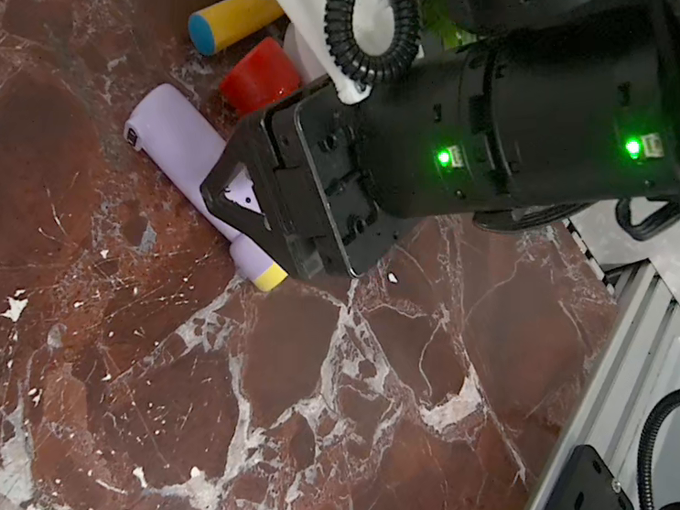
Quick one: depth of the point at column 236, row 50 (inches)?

Somewhere near 16.2 inches.

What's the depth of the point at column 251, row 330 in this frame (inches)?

The depth is 14.3 inches.

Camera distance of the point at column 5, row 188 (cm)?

The depth is 30.3 centimetres.

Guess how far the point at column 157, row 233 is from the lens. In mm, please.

About 345 millimetres.

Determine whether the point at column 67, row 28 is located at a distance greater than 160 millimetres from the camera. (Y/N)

Y.

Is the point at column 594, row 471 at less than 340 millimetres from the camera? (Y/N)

N.

